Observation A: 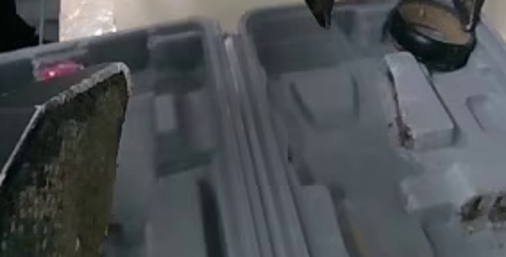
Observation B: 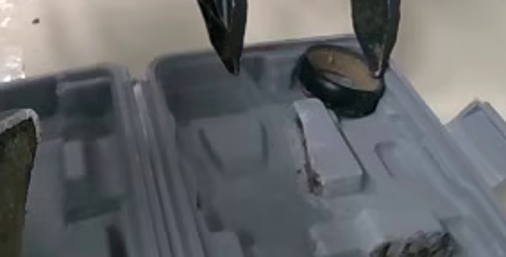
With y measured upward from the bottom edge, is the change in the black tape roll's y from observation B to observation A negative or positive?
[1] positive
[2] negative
[1]

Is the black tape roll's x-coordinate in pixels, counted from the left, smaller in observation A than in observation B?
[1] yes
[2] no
[2]

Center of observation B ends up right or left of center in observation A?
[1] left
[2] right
[2]

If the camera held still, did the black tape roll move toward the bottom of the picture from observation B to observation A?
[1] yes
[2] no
[2]

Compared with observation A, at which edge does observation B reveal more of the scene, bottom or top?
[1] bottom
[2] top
[2]

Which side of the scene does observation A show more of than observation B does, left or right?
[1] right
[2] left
[2]

